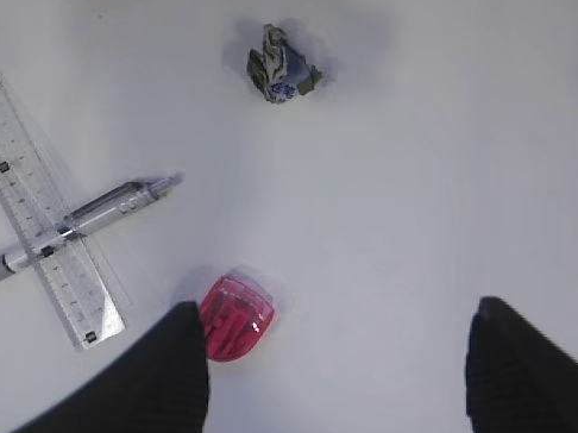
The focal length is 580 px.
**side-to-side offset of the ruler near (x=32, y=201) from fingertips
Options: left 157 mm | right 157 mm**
left 157 mm

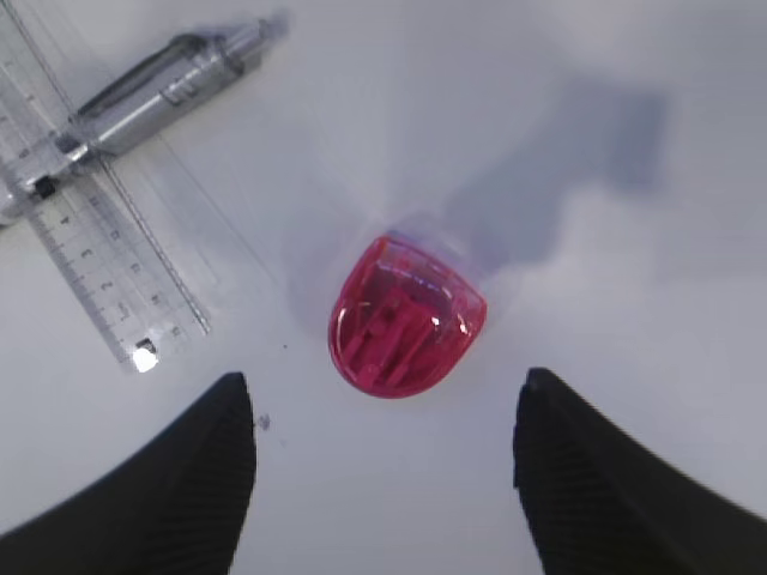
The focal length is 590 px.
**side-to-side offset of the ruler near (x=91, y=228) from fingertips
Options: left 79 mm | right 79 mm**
left 79 mm

